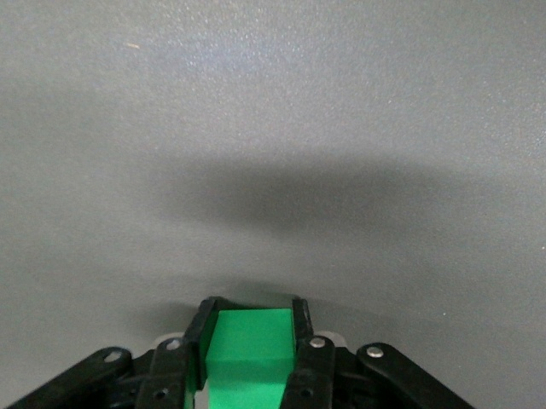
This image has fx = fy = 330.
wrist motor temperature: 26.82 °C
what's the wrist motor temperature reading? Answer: 26.82 °c
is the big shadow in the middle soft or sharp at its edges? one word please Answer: soft
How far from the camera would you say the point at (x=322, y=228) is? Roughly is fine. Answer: about 14 centimeters
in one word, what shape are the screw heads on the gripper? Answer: round
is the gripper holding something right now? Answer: yes, it is
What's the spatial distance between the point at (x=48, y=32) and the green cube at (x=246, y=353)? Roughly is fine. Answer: about 15 centimeters
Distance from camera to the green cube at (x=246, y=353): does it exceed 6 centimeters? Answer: yes
